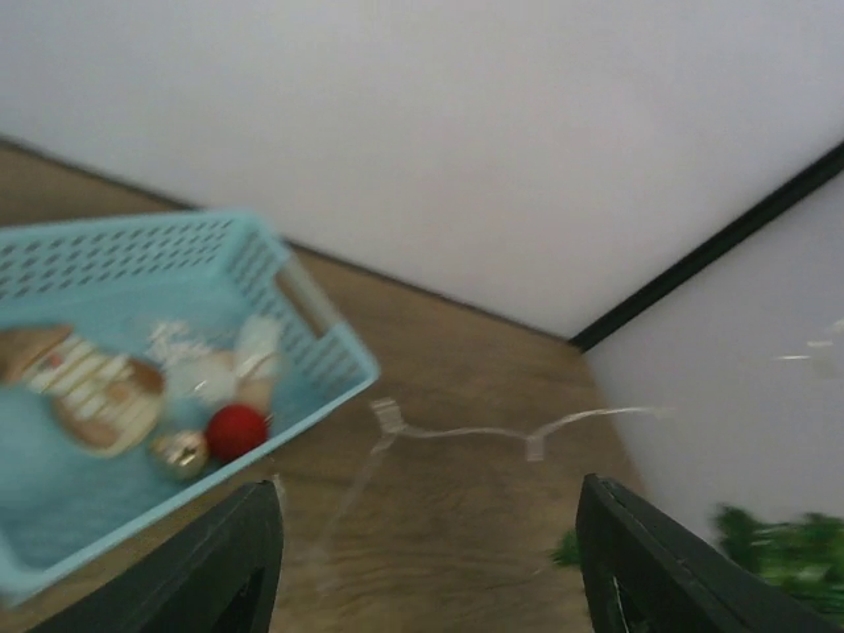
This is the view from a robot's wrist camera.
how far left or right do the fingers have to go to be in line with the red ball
Probably 14.6cm left.
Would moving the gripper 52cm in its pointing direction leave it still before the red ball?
no
